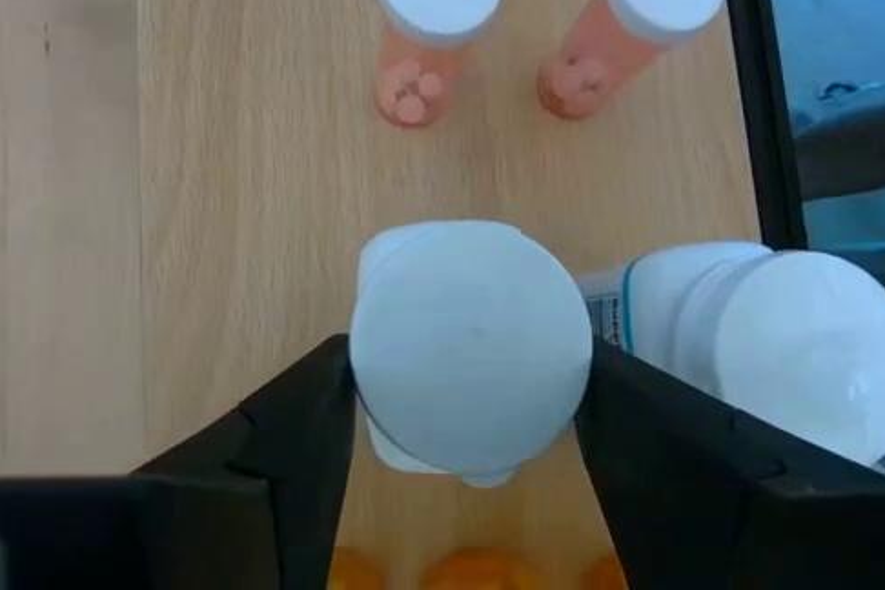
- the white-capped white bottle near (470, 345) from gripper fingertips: 2.2 cm
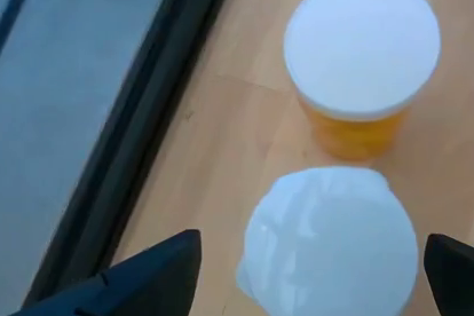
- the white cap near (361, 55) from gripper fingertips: 5.9 cm
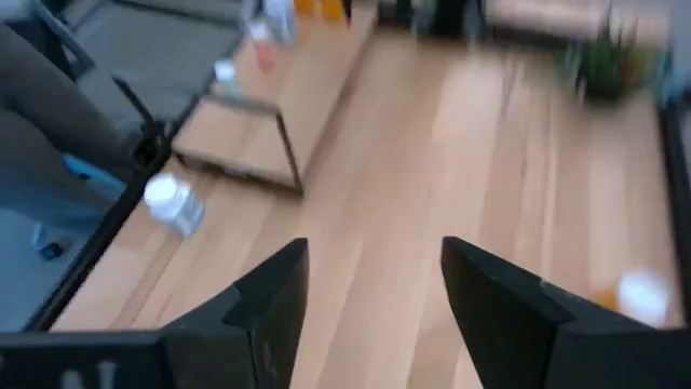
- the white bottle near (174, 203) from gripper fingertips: 38.2 cm
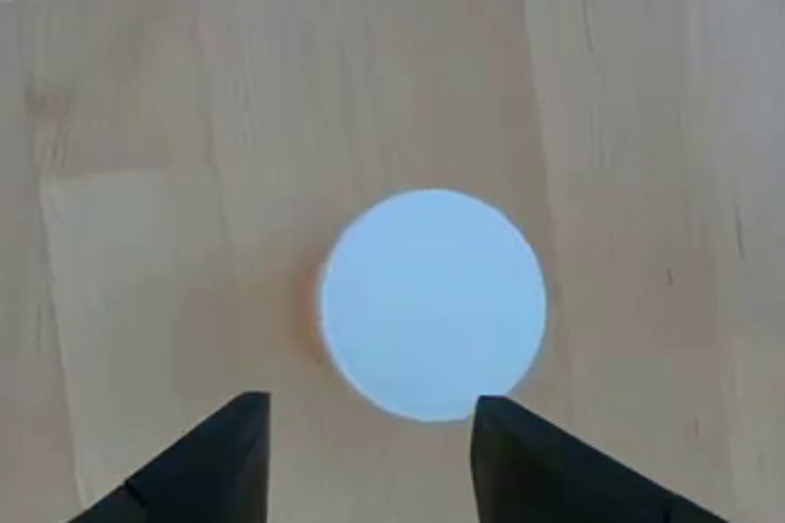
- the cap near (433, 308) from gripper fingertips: 4.2 cm
